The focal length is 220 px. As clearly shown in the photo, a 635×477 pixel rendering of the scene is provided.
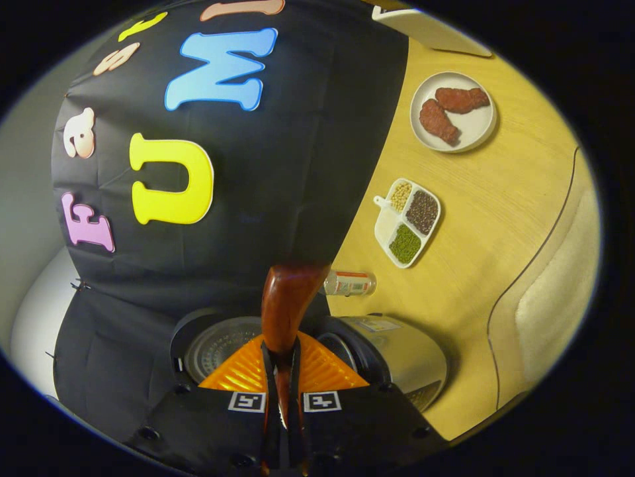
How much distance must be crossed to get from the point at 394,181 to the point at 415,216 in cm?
14.2

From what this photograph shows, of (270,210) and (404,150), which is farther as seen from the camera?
(270,210)

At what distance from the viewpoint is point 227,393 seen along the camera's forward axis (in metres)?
0.057

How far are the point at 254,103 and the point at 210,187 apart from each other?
307 mm

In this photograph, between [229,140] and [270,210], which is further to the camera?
[270,210]

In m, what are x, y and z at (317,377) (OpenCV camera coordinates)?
(0.004, 0.077, 0.084)

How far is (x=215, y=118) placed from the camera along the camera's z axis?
44.8 cm

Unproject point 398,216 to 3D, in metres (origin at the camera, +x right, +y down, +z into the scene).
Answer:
(0.175, -0.052, 0.431)

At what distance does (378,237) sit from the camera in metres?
0.493

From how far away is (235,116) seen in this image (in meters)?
0.455

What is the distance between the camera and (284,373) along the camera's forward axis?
9.8cm

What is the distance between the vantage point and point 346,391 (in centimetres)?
6.5

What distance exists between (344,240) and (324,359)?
2.071 ft

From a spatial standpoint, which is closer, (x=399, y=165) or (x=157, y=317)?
(x=399, y=165)

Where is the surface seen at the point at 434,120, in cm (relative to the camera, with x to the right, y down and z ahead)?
(23.6, -24.8, 29.8)

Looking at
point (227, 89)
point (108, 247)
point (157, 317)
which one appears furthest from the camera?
point (157, 317)

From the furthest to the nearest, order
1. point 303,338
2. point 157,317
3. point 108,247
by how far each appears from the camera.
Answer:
1. point 157,317
2. point 108,247
3. point 303,338

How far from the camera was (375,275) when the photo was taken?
0.499 m

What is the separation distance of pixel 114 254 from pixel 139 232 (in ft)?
0.749

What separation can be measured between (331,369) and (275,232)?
1.963 ft

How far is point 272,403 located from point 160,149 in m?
0.696

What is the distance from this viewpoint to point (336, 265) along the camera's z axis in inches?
29.13

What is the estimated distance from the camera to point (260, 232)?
655mm
